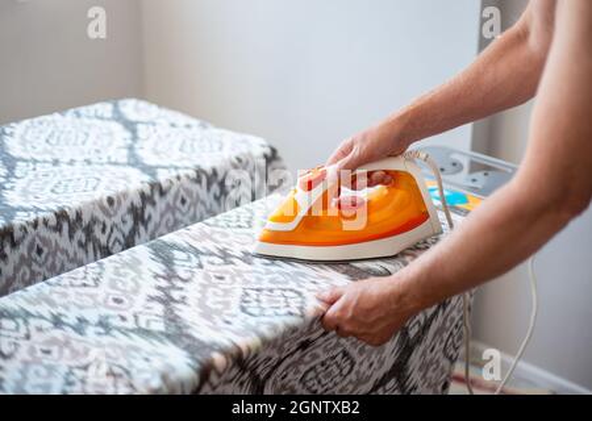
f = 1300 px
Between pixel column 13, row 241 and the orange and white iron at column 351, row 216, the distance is 0.51 meters.
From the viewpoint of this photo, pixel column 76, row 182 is 2.12 meters away.
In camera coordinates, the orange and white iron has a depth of 1.86 meters.
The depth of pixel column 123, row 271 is 1.80 meters.
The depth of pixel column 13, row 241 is 1.95 meters.
